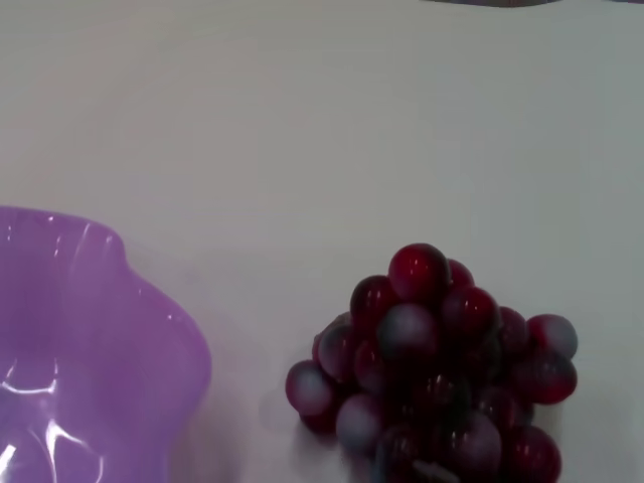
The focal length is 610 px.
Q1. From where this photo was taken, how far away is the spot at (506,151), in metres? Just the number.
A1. 0.349

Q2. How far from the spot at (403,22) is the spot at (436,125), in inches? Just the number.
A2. 5.0

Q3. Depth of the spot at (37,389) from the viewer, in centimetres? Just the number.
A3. 26.1

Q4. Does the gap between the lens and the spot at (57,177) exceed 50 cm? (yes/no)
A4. no

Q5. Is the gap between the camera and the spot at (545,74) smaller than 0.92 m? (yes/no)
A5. yes

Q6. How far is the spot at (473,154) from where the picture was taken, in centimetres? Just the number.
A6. 35.0

